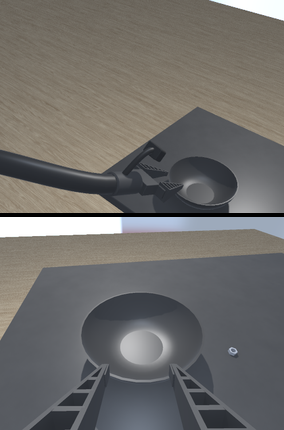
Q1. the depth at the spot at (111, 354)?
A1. 268 millimetres.

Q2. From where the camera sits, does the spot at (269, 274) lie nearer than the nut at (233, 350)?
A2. No.

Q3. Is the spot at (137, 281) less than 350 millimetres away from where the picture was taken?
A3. No.

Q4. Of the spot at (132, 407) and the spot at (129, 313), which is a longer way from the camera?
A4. The spot at (129, 313).

